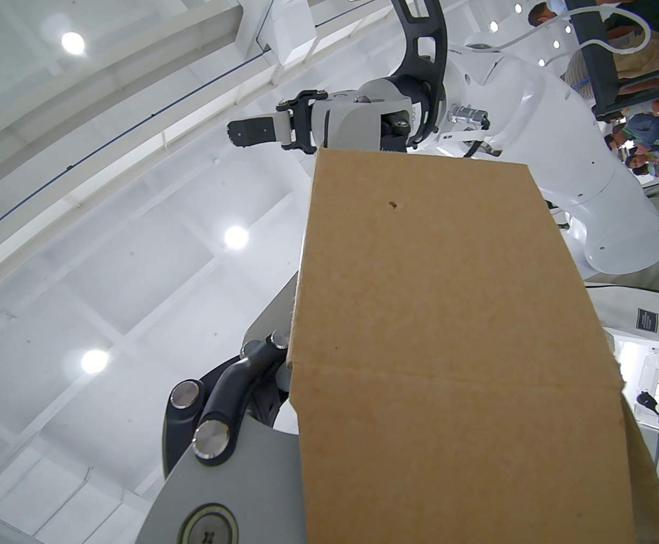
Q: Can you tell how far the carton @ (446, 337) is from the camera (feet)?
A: Around 0.2 feet.
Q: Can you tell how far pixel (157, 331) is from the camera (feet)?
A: Around 10.9 feet.
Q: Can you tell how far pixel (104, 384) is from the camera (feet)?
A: Around 10.3 feet.
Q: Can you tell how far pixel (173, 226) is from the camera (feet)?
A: Around 10.6 feet.
